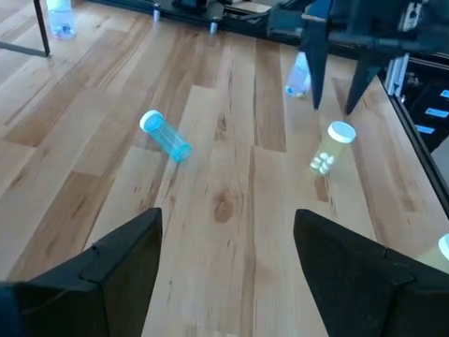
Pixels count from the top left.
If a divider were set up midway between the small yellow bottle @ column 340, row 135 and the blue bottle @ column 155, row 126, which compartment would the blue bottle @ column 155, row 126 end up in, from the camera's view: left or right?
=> left
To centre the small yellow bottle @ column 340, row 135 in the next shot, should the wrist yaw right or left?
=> right
